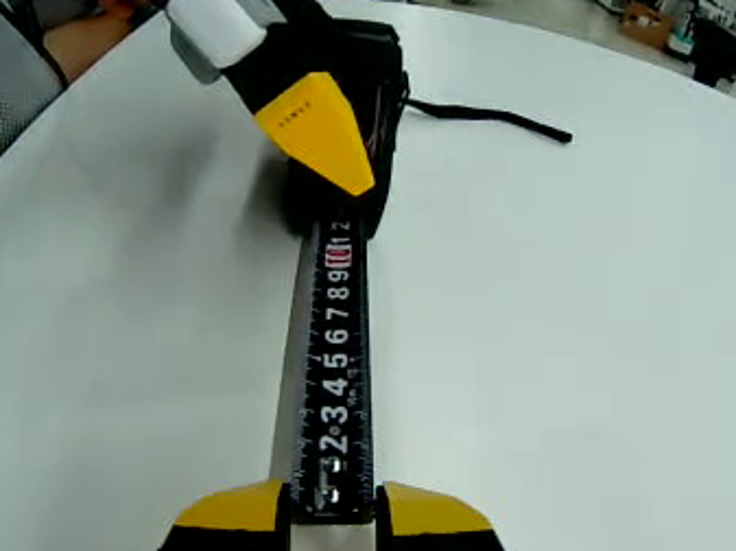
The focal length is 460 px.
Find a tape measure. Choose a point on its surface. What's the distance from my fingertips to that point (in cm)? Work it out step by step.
Where the fingertips would meet: pixel (354, 477), depth ≈ 12.5 cm
Tape measure: pixel (335, 471), depth ≈ 11.7 cm
Forward = object depth - fingertip depth = 11.7 - 12.5 = -0.8 cm
Right of the fingertips ≈ -0.5 cm
Down from the fingertips ≈ -0.6 cm
Distance = sqrt(forward^2 + right^2 + down^2) = sqrt((-0.8)^2 + (-0.5)^2 + (-0.6)^2) = 1.1 cm
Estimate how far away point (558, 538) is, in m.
0.122
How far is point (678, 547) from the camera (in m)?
0.114
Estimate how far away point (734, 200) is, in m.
0.280
